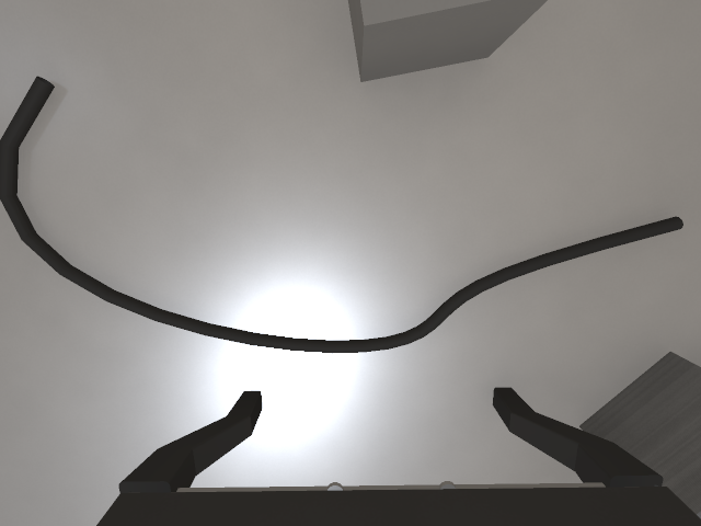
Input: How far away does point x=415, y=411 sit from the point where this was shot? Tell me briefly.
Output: It's about 17.1 cm away.
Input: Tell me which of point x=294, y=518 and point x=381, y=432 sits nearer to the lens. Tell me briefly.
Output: Point x=294, y=518 sits closer.
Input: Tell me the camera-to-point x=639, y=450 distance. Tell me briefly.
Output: Roughly 14.4 cm.
